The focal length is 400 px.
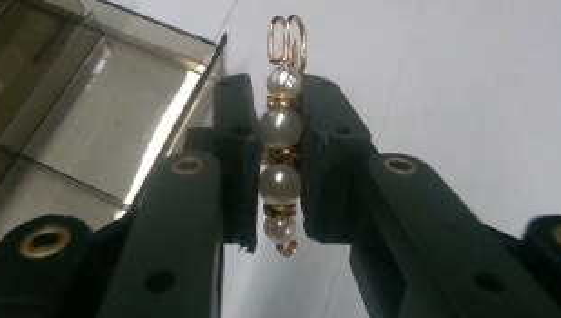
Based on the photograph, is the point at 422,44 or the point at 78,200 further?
the point at 422,44

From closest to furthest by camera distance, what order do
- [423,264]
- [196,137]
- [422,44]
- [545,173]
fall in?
[423,264] → [196,137] → [545,173] → [422,44]

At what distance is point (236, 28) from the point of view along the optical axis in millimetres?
199

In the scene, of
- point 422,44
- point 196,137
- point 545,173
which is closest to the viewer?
point 196,137

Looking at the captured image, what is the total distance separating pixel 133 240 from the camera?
0.058 m

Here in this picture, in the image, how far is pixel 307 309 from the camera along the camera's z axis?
0.154m

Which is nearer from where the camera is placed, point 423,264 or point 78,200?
point 423,264

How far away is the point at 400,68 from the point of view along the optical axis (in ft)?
0.656

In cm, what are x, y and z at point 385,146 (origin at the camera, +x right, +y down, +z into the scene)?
(4.7, -0.6, 18.3)

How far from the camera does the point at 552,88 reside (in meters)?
0.205

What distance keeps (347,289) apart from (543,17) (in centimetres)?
18.4

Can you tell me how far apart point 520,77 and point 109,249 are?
211 mm

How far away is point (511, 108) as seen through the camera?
0.198 m

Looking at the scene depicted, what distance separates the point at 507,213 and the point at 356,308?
78mm

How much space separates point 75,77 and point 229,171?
135 millimetres

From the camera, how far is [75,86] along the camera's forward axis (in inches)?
7.01

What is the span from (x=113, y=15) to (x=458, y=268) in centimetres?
17.1

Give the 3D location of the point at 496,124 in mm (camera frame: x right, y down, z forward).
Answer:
(101, -16, 193)

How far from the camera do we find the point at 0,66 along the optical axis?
176mm

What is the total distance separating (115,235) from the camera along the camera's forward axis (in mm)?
70

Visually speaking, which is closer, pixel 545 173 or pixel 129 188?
pixel 129 188

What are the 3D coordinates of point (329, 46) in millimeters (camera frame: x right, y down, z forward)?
(24, -57, 200)

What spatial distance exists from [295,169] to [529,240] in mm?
52
